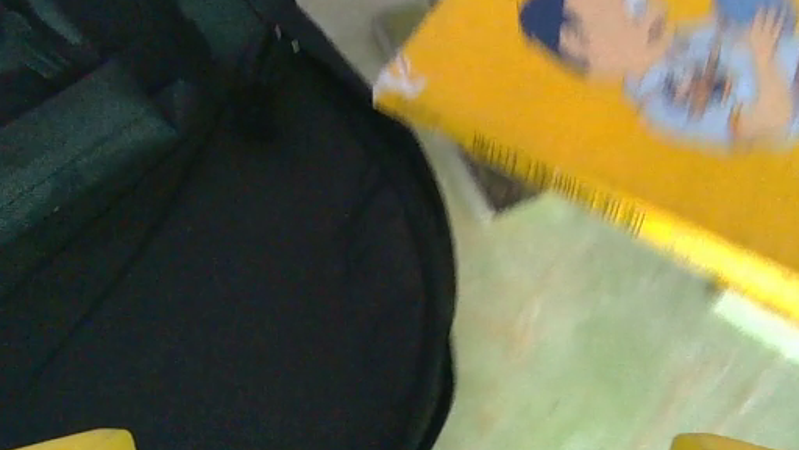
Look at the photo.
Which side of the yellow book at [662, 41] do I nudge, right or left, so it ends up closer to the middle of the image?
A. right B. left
A.
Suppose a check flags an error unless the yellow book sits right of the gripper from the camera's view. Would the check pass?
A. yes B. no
A.
